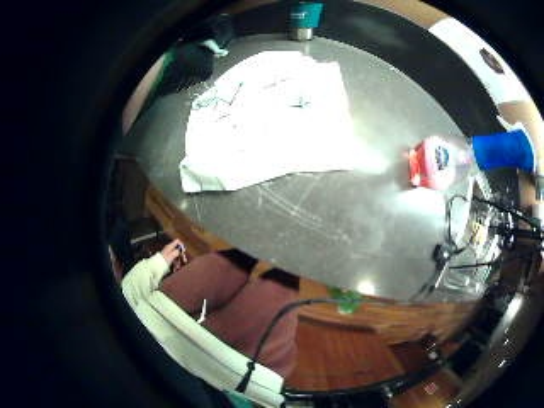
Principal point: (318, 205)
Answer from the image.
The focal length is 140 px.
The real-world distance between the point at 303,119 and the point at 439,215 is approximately 37.6 cm.
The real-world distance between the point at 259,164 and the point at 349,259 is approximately 23.2 cm.
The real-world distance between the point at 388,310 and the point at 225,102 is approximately 198.8 cm.
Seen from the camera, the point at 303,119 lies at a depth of 21.5 cm.
